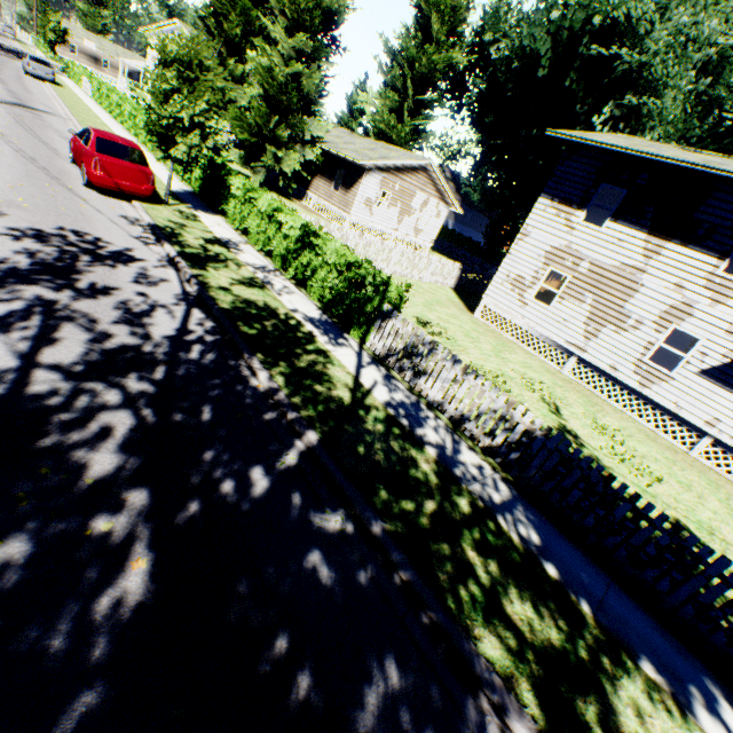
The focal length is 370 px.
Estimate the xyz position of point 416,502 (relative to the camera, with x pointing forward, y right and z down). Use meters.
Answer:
(5.27, 0.72, 1.95)

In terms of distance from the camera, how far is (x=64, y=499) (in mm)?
3523

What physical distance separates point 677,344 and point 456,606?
23720mm

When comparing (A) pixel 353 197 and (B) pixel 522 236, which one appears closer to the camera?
(B) pixel 522 236

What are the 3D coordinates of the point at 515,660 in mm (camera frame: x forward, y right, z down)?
(3836, 1564, 3075)

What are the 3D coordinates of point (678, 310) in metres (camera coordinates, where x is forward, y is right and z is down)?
(12.95, 11.03, -1.96)

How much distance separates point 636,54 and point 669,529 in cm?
2829

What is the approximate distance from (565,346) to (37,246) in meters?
17.2

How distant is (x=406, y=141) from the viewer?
30.2 meters

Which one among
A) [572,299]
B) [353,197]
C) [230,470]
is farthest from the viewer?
[353,197]

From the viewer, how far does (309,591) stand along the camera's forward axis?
371 cm

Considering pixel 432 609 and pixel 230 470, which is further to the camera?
pixel 230 470

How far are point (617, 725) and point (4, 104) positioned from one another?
2895 cm

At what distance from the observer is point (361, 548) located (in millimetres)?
4398

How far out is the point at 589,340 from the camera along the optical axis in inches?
589

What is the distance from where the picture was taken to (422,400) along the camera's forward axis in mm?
8102

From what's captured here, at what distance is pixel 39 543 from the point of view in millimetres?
3145

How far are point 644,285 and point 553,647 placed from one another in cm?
1398

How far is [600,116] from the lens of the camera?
79.1 feet

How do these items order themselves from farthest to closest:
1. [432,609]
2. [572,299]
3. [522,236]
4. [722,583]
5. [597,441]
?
[522,236]
[572,299]
[597,441]
[722,583]
[432,609]

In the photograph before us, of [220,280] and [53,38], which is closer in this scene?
[220,280]

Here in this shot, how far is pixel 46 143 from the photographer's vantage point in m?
14.5

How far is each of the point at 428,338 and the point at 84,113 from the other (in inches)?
1196
